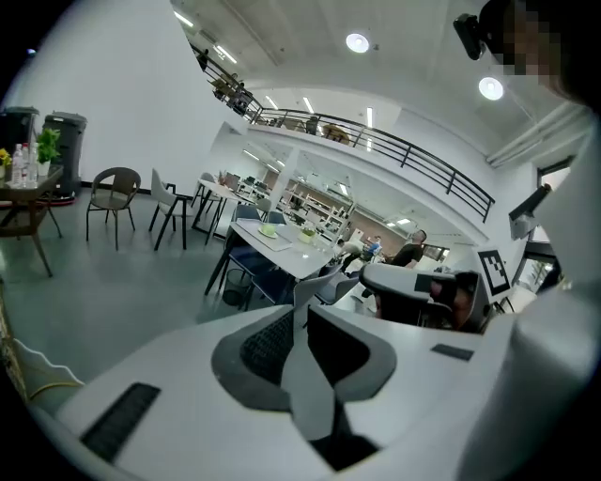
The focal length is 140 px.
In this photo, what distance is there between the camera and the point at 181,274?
1.09m

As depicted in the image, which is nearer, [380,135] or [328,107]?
[380,135]

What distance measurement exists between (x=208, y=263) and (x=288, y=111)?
15.979ft

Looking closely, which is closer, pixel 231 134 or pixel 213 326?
pixel 213 326

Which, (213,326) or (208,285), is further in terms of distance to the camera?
(208,285)

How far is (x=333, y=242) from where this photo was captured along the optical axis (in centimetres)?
348.0

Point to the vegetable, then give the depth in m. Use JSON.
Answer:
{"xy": [268, 230], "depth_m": 0.987}

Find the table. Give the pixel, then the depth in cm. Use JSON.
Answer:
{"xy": [292, 258], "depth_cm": 87.2}

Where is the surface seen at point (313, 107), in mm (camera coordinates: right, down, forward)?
(450, -4165, 3610)

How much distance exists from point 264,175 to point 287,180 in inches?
98.63

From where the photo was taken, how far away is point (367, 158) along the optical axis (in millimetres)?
2762

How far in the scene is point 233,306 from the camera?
3.693 feet

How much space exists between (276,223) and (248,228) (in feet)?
2.37

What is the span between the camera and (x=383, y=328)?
0.06 m

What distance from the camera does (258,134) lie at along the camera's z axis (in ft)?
12.89

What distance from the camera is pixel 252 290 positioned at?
3.572 ft

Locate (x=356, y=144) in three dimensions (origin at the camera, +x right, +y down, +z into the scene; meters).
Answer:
(1.424, -2.323, 3.033)

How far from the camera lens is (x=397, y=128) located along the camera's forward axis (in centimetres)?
253.7

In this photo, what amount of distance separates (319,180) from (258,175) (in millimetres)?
3402
